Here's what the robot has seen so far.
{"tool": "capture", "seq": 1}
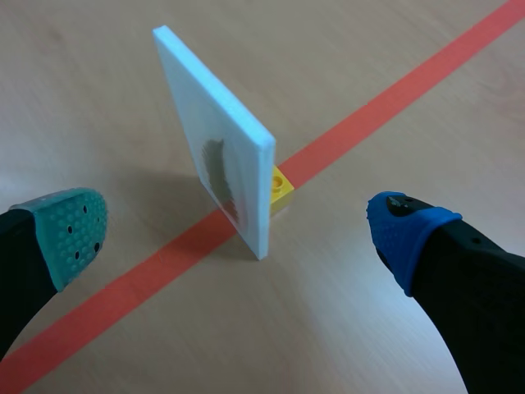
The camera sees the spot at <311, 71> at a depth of two hundred forty-six millimetres.
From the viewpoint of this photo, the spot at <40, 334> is one hundred seventy-five millimetres away.
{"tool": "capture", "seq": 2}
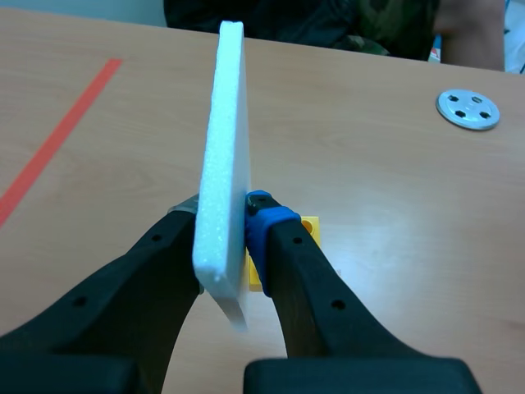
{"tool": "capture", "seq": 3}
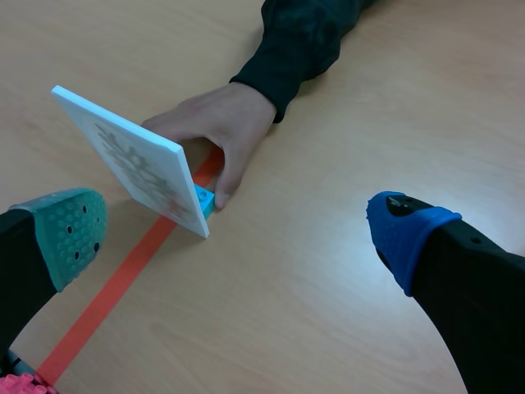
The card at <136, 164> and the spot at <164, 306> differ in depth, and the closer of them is the card at <136, 164>.
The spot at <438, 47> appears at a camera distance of four hundred sixteen millimetres.
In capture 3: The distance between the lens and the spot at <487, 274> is sixty-five millimetres.
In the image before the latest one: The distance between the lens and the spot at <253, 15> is six hundred twenty-five millimetres.
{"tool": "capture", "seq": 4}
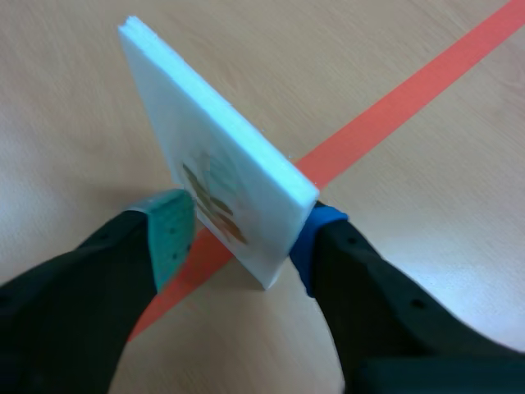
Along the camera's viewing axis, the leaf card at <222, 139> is sixty millimetres out.
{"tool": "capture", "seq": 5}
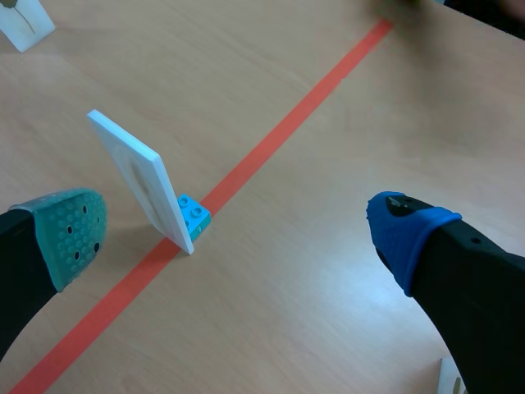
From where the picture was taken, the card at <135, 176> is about two hundred twelve millimetres away.
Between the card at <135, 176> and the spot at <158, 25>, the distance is three hundred ten millimetres.
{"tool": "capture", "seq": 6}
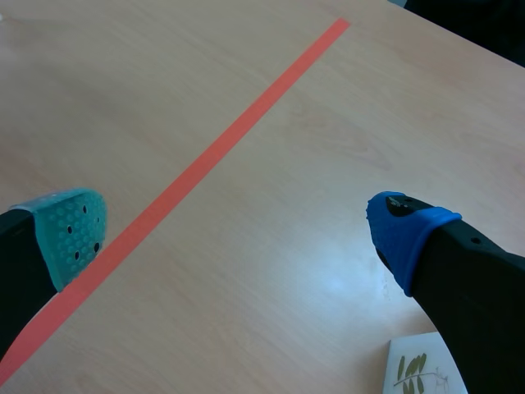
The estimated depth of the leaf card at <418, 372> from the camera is two hundred twenty-two millimetres.
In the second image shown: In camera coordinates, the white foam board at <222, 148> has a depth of eighty-four millimetres.
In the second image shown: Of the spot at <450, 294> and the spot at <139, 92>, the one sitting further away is the spot at <139, 92>.
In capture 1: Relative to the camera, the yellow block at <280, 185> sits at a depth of one hundred eighty-eight millimetres.
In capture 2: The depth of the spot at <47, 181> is three hundred twenty-six millimetres.
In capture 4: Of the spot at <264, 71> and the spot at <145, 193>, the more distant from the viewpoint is the spot at <264, 71>.
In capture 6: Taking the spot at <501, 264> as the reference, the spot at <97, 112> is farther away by two hundred eighty-seven millimetres.
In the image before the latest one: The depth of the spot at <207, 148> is three hundred forty-three millimetres.
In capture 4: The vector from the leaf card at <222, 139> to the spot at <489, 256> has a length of one hundred sixty-six millimetres.
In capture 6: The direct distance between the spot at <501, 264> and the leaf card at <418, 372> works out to two hundred four millimetres.
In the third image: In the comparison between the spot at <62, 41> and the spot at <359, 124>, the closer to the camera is the spot at <359, 124>.
